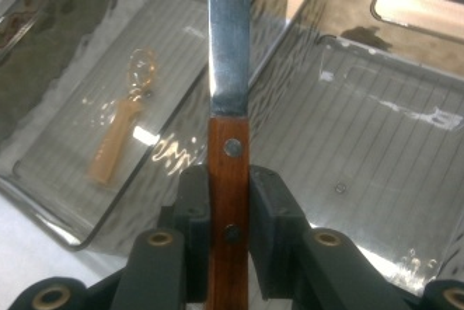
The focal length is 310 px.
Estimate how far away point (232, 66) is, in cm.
9.0
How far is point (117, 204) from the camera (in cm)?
17.2
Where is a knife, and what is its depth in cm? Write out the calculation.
Position in the image: (226, 305)
Edge pixels: (209, 168), (248, 168)
Apparent span = 248 - 209 = 39 px
Actual span ≈ 1.2 cm
Distance from the camera = focal length · actual span / apparent span = 310 · 1.2 / 39 = 9.5 cm
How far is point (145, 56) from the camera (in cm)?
29.7
